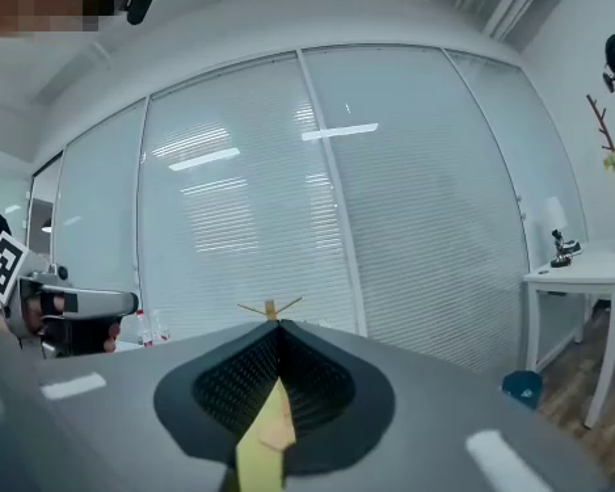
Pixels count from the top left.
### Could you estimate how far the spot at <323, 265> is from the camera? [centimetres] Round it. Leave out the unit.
87

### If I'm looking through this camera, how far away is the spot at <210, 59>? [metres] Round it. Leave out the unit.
0.89

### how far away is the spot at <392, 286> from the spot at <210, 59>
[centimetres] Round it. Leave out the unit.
174

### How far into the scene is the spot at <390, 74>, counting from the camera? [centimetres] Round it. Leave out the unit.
89

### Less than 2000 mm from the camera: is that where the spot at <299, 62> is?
yes

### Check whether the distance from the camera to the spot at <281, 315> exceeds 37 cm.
yes

